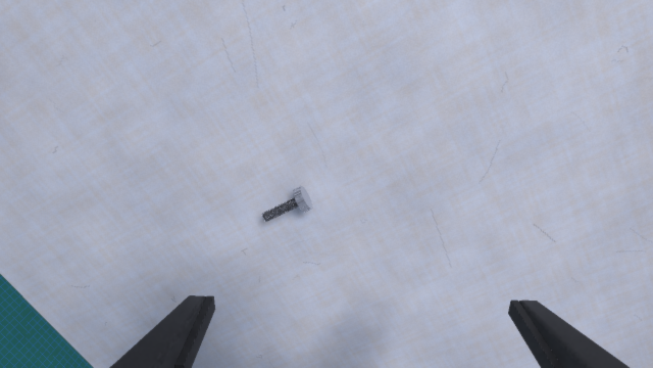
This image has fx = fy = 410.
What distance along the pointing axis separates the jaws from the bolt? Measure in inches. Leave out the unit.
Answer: 4.0
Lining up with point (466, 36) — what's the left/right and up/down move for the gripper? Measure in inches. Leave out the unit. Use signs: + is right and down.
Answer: [2.2, -3.0]
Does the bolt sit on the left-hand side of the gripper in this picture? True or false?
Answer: true
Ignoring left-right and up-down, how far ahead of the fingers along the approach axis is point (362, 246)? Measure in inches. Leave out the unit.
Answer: 4.3
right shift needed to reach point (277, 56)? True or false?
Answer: false
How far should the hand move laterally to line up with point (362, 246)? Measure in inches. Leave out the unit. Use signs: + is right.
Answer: 0.4
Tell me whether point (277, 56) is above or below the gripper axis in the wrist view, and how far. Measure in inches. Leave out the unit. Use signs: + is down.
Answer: -2.6
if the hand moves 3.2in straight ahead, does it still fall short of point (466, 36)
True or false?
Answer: true
